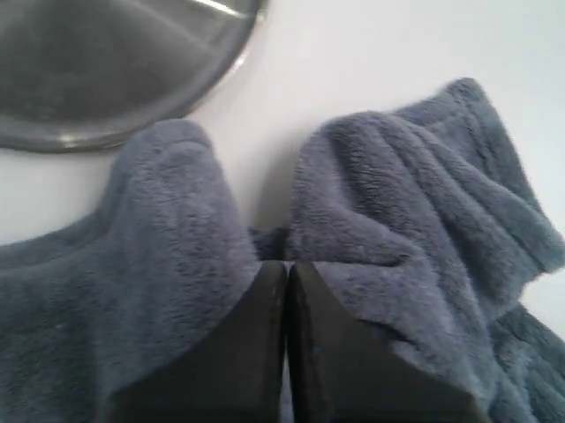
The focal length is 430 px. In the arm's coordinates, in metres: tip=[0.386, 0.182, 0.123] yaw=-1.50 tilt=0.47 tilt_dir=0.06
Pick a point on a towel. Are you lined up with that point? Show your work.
Towel: at (418, 219)
Where the gripper would land: (277, 278)
Error right in the image ~ 0.068 m
Error up in the image ~ 0.033 m
Image right, in the arm's axes = (cos(yaw), sin(yaw)) = (cos(-1.50), sin(-1.50)) = (0.071, -0.997)
Image up, in the arm's axes = (-sin(yaw), cos(yaw)) = (0.997, 0.071)
Move = error right * image right + error up * image up = 0.068 * (0.071, -0.997) + 0.033 * (0.997, 0.071) = (0.038, -0.065) m
Target = tip + move = (0.386, 0.182) + (0.038, -0.065) = (0.424, 0.117) m
Length of the move = sqrt(0.038**2 + (-0.065)**2) = 0.075 m
Lined up (within 0.02 m)? 0.075 >= 0.02, so no
